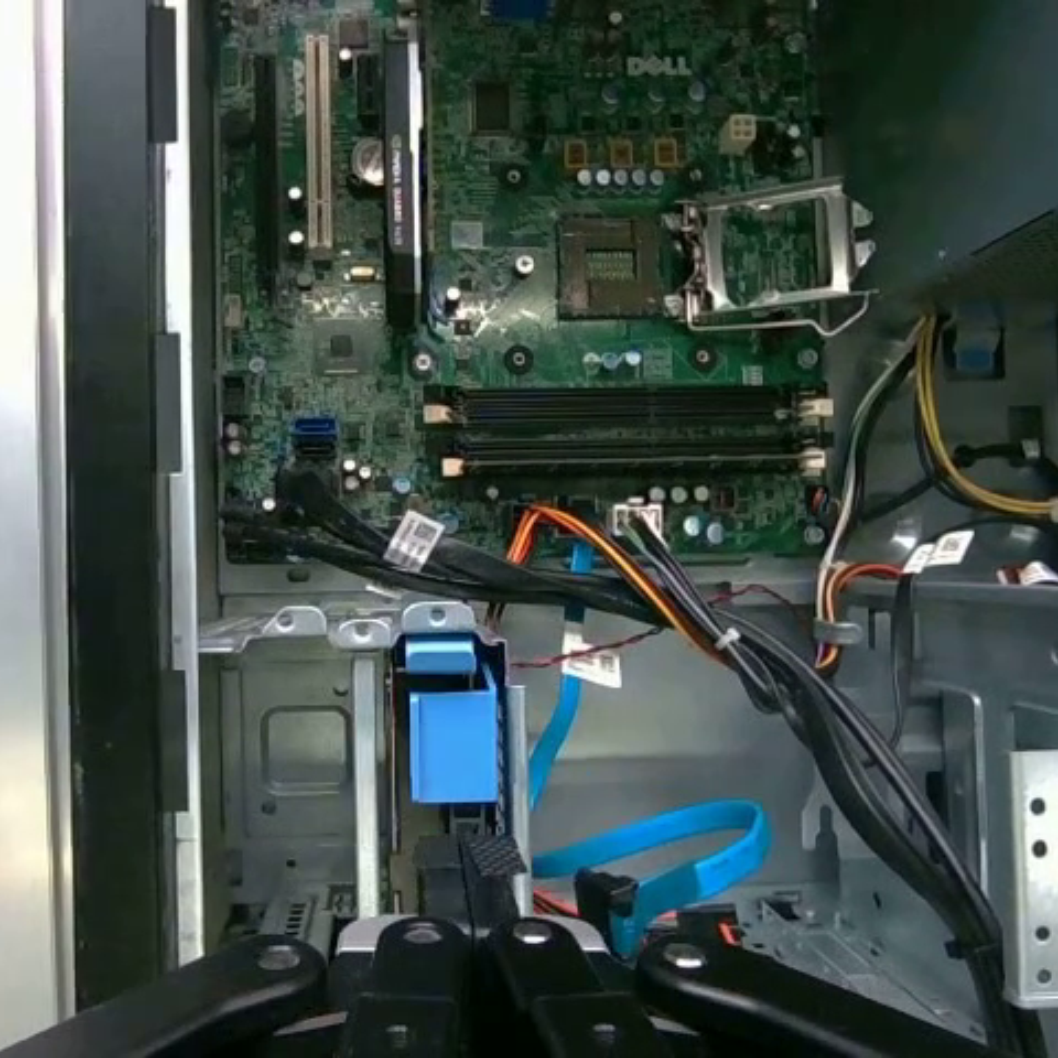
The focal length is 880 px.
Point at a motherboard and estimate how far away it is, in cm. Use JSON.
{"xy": [481, 232], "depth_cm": 35.4}
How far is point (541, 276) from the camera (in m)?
0.354
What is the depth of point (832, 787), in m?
0.256
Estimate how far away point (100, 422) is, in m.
0.191
